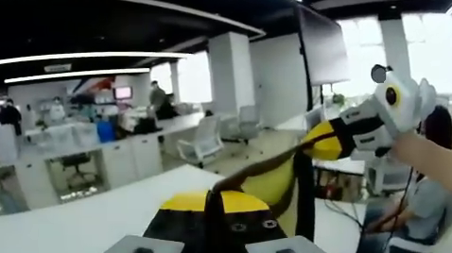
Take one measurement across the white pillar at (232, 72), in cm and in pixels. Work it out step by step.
True size ~ 101.1 cm
Endpoints: (211, 75), (252, 71)
Size in pixels = sqrt((252 - 211)**2 + (75 - 71)**2) = 41 px
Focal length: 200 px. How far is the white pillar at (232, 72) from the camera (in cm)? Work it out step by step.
Distance from the camera = focal length * true size / size in pixels = 200 * 101.1 / 41 = 493.2 cm
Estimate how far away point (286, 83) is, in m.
4.91
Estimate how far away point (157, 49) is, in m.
5.75
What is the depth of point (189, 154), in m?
2.56
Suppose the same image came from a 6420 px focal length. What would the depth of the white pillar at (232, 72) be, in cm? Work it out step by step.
Distance from the camera = focal length * true size / size in pixels = 6420 * 101.1 / 41 = 15830.8 cm
